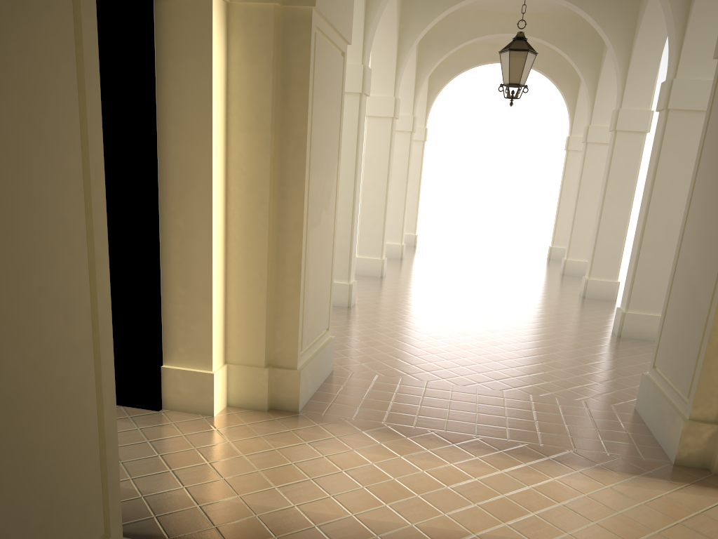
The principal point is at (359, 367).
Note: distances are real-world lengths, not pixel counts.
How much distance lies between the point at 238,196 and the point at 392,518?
10.4 feet

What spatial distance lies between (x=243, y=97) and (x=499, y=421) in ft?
12.7

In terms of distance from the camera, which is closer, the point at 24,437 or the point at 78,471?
the point at 24,437

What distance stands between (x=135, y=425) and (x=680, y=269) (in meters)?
5.47

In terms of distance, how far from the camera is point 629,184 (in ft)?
43.2

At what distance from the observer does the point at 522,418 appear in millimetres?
6360

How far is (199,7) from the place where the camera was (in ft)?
16.0

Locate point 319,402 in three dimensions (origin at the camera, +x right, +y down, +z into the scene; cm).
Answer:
(-41, 36, 639)

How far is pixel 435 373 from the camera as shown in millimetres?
7632

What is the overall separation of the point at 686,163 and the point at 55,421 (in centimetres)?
998

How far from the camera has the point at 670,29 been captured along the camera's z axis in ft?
30.2

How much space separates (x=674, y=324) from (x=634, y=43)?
9032mm

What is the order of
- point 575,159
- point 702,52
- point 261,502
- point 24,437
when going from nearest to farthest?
1. point 24,437
2. point 261,502
3. point 702,52
4. point 575,159

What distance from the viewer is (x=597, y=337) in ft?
33.5

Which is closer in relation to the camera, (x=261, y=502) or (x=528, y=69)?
(x=261, y=502)

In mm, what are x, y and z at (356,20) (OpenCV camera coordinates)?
(-39, -5495, 9718)

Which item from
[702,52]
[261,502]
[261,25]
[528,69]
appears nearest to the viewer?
[261,502]

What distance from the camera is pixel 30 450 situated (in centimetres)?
233

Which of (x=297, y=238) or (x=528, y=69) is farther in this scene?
(x=528, y=69)

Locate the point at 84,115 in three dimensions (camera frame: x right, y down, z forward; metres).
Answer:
(-1.08, -0.99, 2.42)

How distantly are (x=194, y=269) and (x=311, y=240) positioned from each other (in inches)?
45.9

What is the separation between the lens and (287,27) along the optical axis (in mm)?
5167

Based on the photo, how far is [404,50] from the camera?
13284 mm
